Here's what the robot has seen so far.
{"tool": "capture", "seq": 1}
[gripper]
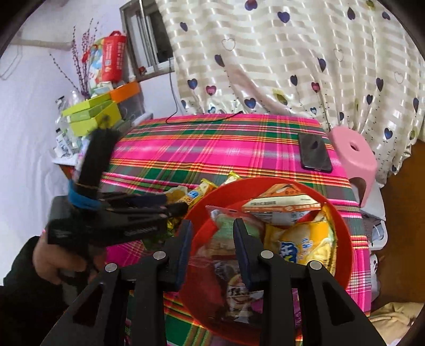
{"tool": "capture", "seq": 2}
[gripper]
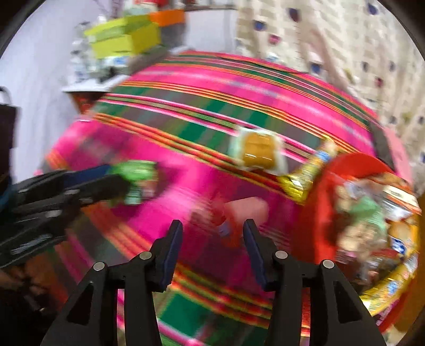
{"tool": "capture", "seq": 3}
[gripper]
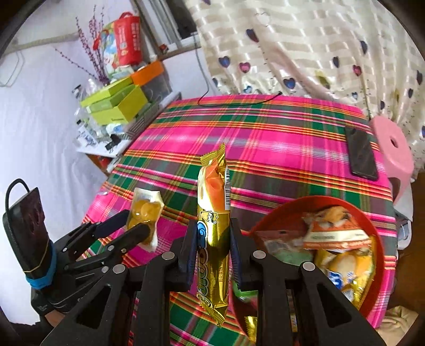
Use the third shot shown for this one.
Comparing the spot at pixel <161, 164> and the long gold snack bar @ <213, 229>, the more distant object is the spot at pixel <161, 164>.
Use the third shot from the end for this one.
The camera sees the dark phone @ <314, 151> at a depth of thirty-three centimetres.
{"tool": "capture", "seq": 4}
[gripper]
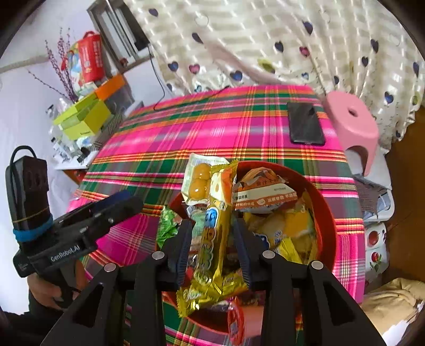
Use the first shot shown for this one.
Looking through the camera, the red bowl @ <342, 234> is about fifteen centimetres away.
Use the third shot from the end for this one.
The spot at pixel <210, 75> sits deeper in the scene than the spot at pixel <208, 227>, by eighteen centimetres.
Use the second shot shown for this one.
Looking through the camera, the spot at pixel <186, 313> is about eleven centimetres away.
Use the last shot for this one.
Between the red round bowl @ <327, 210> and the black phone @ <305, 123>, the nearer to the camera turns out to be the red round bowl.
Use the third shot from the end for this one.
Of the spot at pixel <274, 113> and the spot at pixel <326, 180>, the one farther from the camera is the spot at pixel <274, 113>.
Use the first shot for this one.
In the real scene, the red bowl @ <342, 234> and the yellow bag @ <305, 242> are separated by seven centimetres, point to point.
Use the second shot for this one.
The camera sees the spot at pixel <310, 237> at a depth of ten centimetres.
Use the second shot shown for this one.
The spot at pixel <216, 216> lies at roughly sixteen centimetres from the camera.
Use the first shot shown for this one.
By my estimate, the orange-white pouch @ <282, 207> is sixteen centimetres from the camera.
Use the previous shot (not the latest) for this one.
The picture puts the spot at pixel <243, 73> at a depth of fifty-three centimetres.
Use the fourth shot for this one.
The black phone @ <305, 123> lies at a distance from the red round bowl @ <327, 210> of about twenty-three centimetres.
